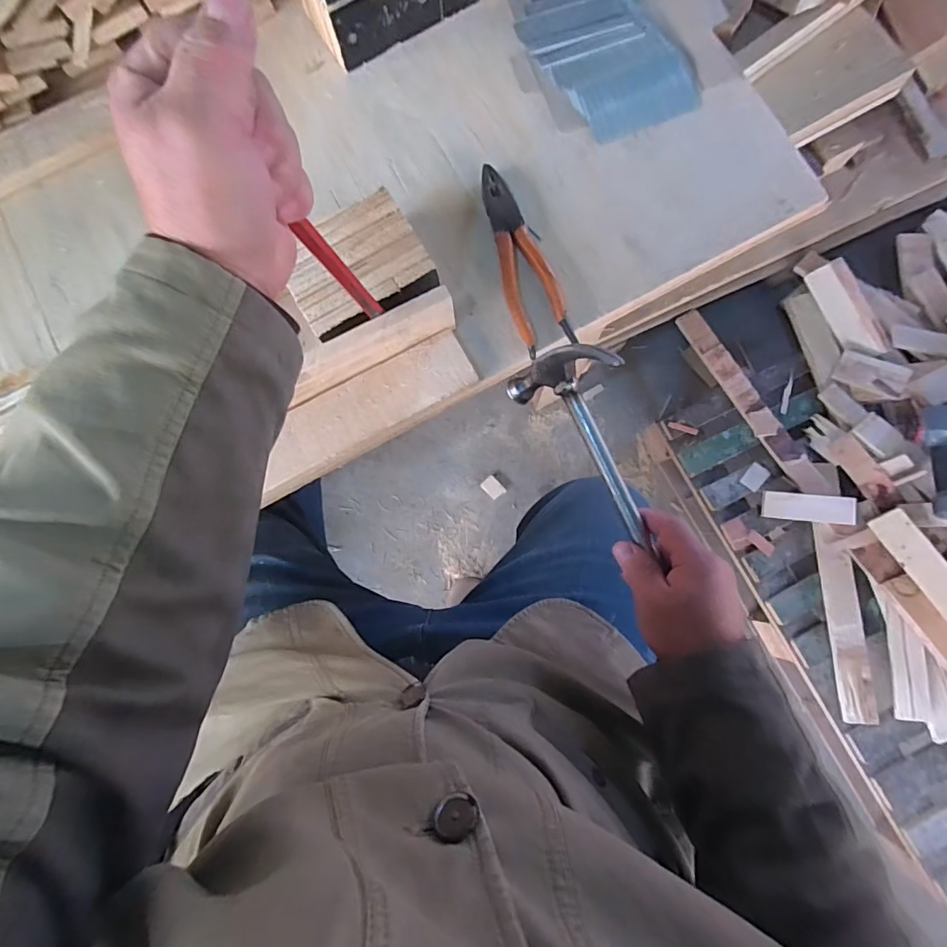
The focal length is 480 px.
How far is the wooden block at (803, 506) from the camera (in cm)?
91.2
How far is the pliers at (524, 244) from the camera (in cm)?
46.8
